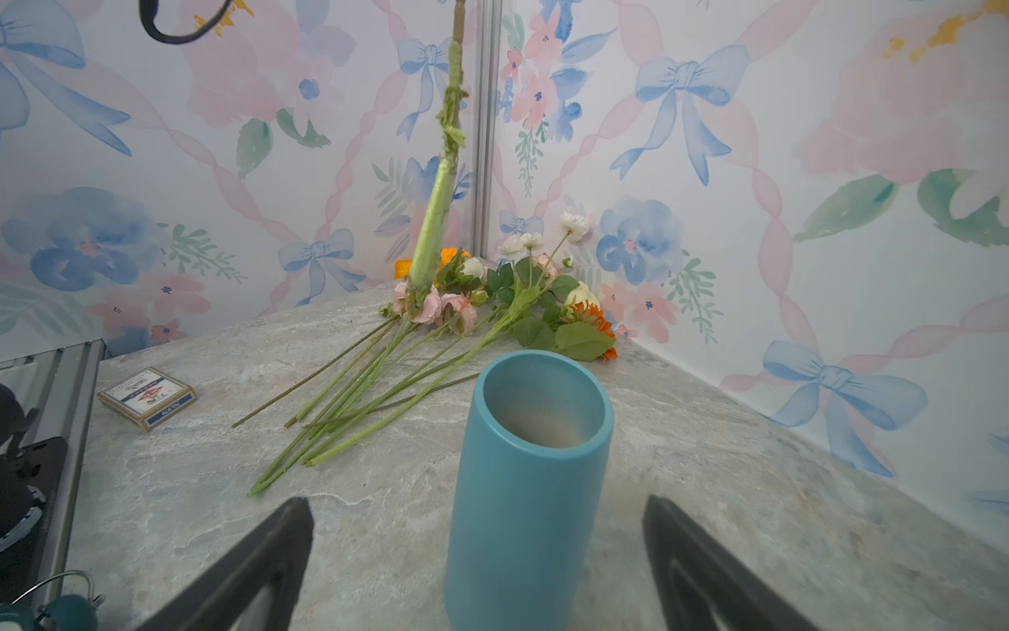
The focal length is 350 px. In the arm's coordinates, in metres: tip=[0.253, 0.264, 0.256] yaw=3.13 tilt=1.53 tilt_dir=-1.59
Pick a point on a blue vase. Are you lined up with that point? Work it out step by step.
Blue vase: at (524, 492)
Going straight down, the gripper lands: below the picture
Gap right in the picture ≈ 0.026 m
Gap up in the picture ≈ 0.047 m
Picture right, in the arm's axes = (cos(yaw), sin(yaw)) = (cos(3.13), sin(3.13)) = (-1.000, 0.012)
Picture up, in the arm's axes = (-sin(yaw), cos(yaw)) = (-0.012, -1.000)
Move = gap right · picture right + gap up · picture up = 0.026 · (-1.000, 0.012) + 0.047 · (-0.012, -1.000) = (-0.027, -0.047) m
Goal = tip + move = (0.253, 0.264) + (-0.027, -0.047) = (0.226, 0.217) m
Distance to move = √((-0.027)² + (-0.047)²) = 0.054 m
Lined up (within 0.02 m)? 0.054 ≥ 0.02, so no
